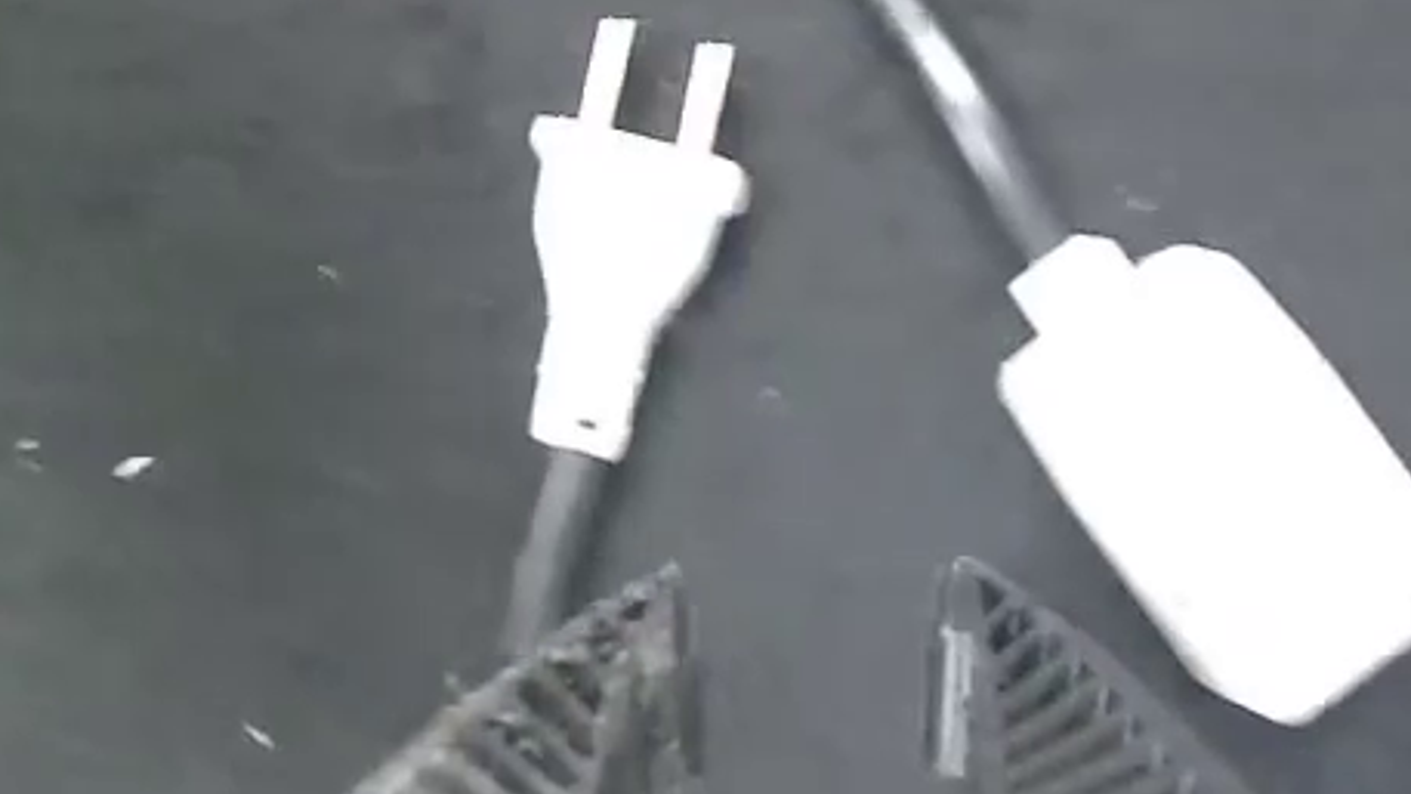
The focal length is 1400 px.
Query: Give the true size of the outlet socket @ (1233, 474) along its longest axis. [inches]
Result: 2
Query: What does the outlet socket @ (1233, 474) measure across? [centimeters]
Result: 3
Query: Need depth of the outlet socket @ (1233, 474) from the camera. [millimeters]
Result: 153
